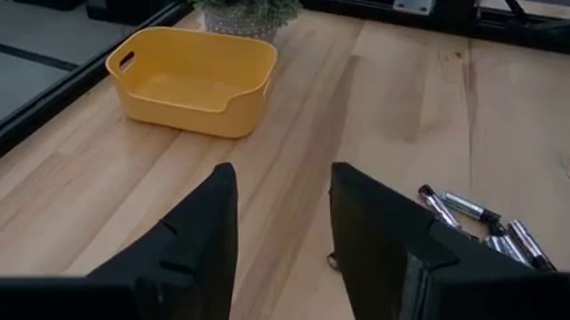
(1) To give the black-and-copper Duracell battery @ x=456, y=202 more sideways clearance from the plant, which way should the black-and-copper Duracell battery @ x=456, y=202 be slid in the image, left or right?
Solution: right
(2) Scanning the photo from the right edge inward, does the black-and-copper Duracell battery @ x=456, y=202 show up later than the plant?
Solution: no
